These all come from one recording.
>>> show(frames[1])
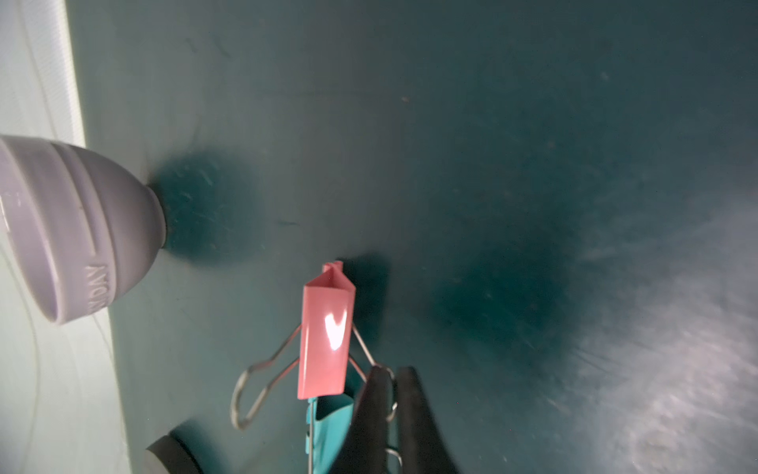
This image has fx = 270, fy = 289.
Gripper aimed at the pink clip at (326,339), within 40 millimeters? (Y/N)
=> Y
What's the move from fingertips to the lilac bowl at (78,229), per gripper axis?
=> 187 millimeters to the left, 18 millimeters up, 80 millimeters forward
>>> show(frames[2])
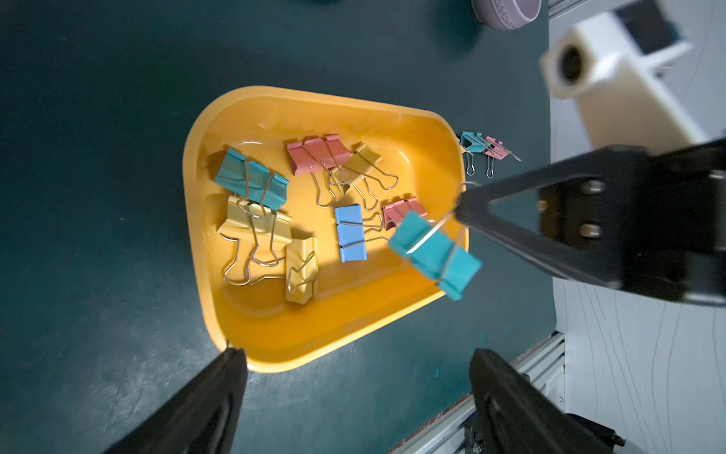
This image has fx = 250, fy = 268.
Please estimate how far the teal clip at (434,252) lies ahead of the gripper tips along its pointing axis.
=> 53 millimeters
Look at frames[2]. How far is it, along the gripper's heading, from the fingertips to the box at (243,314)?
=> 82 millimeters
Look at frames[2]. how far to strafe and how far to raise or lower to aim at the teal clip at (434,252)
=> 40 millimeters to the right, 12 millimeters up
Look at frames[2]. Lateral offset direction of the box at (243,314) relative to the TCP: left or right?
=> Left
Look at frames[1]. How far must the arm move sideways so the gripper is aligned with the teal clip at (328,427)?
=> 29 millimeters to the left
